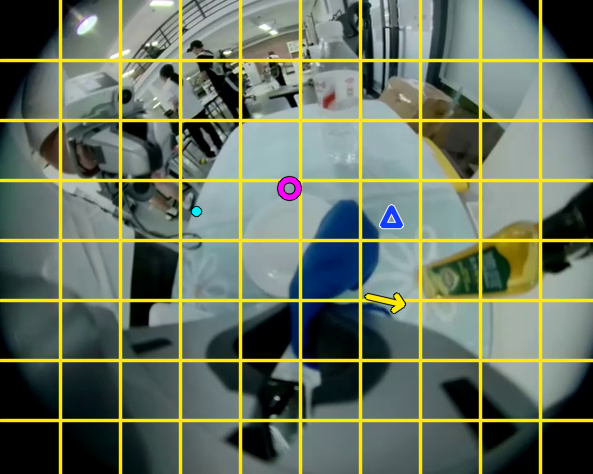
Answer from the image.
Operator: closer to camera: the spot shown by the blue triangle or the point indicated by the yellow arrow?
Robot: The point indicated by the yellow arrow is the nearer one.
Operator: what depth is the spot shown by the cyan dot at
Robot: It's about 29.5cm away.
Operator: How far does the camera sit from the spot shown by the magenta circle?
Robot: Roughly 25.1cm.
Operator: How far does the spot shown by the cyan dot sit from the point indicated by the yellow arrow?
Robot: 44.0cm
